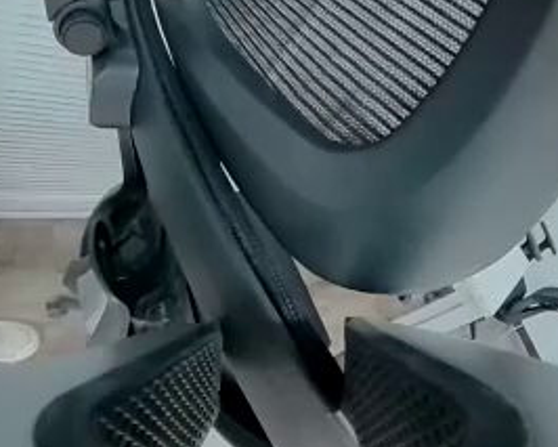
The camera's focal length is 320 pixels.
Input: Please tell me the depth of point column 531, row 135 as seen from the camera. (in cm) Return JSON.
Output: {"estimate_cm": 7.2}
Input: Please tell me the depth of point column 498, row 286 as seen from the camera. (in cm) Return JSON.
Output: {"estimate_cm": 86.9}
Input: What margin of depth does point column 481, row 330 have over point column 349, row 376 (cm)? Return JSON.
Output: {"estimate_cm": 182.2}
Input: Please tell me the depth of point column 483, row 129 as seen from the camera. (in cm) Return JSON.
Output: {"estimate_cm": 7.4}
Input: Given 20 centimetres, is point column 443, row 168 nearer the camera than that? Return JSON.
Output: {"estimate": true}
